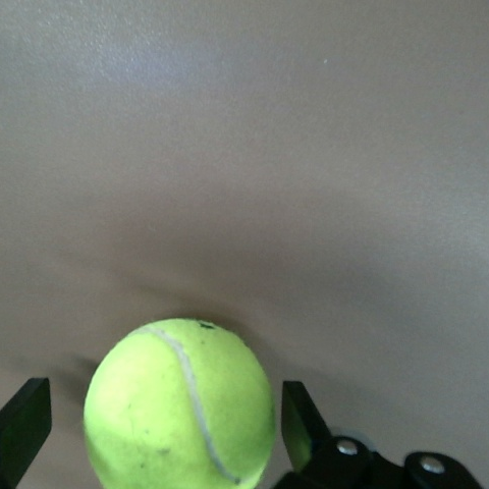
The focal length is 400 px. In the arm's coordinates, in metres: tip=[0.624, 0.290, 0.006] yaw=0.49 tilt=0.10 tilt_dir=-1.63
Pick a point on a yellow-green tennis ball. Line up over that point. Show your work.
Yellow-green tennis ball: at (178, 408)
Spot straight below the gripper: (170, 389)
Error right in the image ≈ 0.008 m
Error up in the image ≈ 0.022 m (measured parallel to the ground, though from here the point appears below the landing spot)
Image right, in the arm's axes = (cos(yaw), sin(yaw)) = (cos(0.49), sin(0.49)) = (0.882, 0.471)
Image up, in the arm's axes = (-sin(yaw), cos(yaw)) = (-0.471, 0.882)
Move = error right × image right + error up × image up = 0.008 × (0.882, 0.471) + 0.022 × (-0.471, 0.882) = (-0.003, 0.023) m
Target = tip + move = (0.624, 0.290) + (-0.003, 0.023) = (0.621, 0.313) m
Distance to move = √((-0.003)² + 0.023²) = 0.023 m
Lined up to begin with (within 0.02 m)? 0.023 ≥ 0.02, so no
